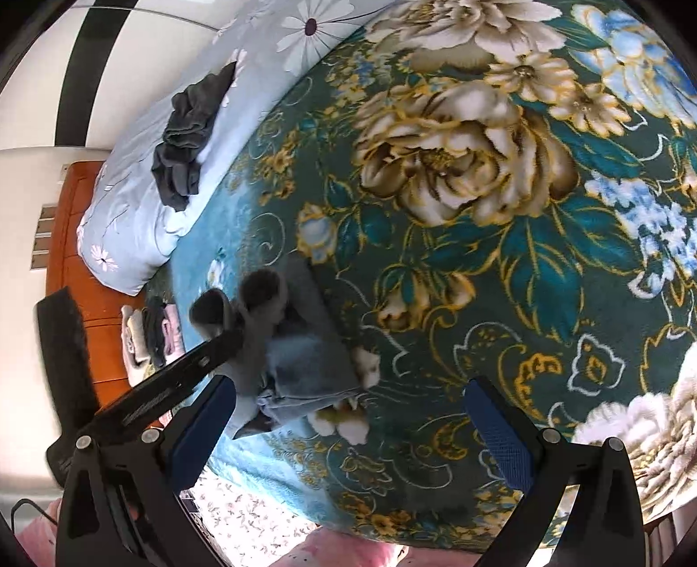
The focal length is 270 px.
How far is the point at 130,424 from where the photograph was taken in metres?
0.085

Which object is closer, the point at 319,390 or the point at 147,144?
the point at 319,390

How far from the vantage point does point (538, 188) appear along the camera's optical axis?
0.567 feet

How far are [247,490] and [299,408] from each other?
1.494ft

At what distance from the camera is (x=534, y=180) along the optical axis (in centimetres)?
17.4

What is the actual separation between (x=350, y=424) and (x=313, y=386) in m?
0.070

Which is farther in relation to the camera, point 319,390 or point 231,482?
point 231,482

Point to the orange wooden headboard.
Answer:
[70, 242]

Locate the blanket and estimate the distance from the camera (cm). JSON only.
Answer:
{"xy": [483, 242], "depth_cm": 20.7}

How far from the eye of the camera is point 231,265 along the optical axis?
48.1 cm

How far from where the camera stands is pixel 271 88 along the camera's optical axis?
354 mm

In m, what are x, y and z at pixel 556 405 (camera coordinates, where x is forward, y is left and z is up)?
(0.159, -0.172, -0.097)

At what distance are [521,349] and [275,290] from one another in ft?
0.756

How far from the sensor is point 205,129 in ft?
1.456

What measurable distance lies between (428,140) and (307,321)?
0.230 meters

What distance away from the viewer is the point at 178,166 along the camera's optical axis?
46.2 cm

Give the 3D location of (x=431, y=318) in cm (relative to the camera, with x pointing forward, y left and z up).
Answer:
(23.7, -7.5, -3.1)

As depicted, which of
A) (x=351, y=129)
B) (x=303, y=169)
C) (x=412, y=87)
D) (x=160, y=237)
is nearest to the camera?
(x=412, y=87)

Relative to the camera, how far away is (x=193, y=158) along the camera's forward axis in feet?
1.599
